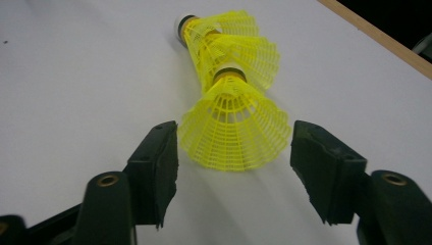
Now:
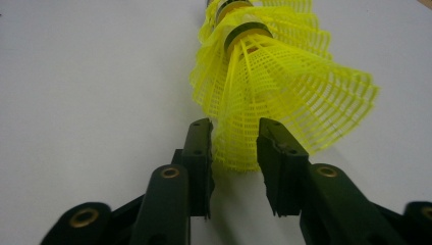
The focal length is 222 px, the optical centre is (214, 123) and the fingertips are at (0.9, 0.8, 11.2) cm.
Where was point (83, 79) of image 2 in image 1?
[79, 83]
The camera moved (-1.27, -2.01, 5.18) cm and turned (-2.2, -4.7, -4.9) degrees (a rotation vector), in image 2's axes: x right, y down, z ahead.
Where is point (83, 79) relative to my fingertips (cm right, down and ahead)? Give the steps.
In image 1: (79, 83)
Lens distortion: small
With the camera's turn undone = (79, 83) rotated by (2.2, 4.7, 4.9) degrees = (106, 66)
Disparity in x = 106 - 83 = 23 px
Pixels from centre = 106 - 214 = -108 px
Depth = (focal length * move right - pixels from centre * move ahead) / disparity = (222 * (-1.27) - (-108) * 5.18) / 23 = (-281.94 - (-559.44)) / 23 = 277.5 / 23 = 12.1 cm
Right of the camera = (x - centre x) * depth / focal length = (83 - 214) * 12.1 / 222 = -7.1 cm
Down from the camera = (y - centre y) * depth / focal length = (79 - 123) * 12.1 / 222 = -2.4 cm
From the fingertips = (right, down, depth) - fingertips = (-7.1, -2.4, 12.1) - (0.9, 0.8, 11.2) = (-8.0, -3.2, 0.9) cm
Between the fingers? no
